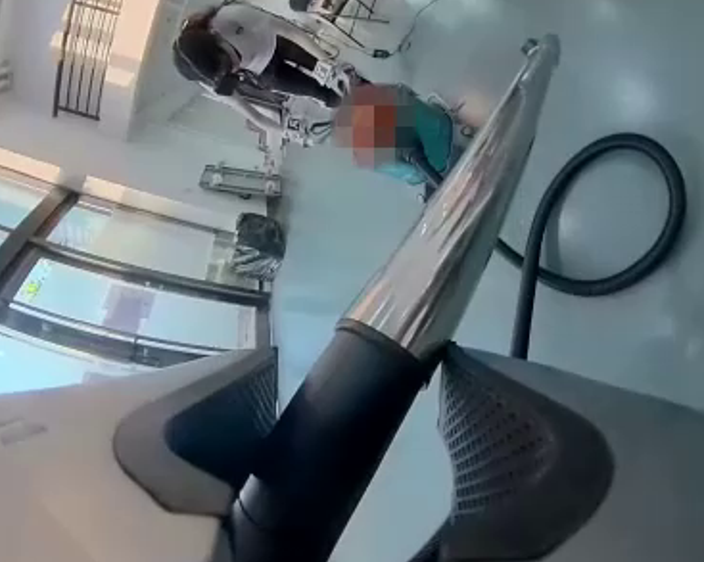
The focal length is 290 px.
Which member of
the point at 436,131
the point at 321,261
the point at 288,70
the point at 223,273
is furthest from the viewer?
the point at 223,273

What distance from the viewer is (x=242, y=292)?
2.807 metres

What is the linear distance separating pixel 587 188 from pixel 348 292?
1.192 meters

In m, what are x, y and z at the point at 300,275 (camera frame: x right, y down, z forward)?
(-0.407, -0.040, 2.300)

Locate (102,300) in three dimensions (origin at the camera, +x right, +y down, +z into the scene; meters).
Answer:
(-2.047, 0.262, 2.047)

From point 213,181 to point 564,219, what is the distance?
358.9 cm

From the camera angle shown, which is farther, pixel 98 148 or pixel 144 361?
pixel 98 148

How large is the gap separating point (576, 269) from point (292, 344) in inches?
76.81

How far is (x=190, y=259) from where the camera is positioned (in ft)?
9.241

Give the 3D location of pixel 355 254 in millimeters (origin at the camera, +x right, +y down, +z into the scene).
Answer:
(20, -141, 1551)

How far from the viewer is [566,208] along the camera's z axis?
60.5cm

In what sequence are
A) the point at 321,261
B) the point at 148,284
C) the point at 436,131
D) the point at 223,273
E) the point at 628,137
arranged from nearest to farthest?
the point at 628,137
the point at 436,131
the point at 321,261
the point at 148,284
the point at 223,273

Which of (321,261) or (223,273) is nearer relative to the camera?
(321,261)

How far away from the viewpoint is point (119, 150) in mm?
2809

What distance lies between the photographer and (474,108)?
88.4 cm

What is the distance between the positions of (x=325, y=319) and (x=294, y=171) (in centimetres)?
205.5

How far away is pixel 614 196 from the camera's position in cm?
49.8

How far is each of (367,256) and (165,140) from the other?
3796 mm

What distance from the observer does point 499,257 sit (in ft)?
2.533

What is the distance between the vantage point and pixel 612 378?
1.622ft

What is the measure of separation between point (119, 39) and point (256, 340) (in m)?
3.745

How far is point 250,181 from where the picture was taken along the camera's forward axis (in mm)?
3489

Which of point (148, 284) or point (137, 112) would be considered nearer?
point (148, 284)
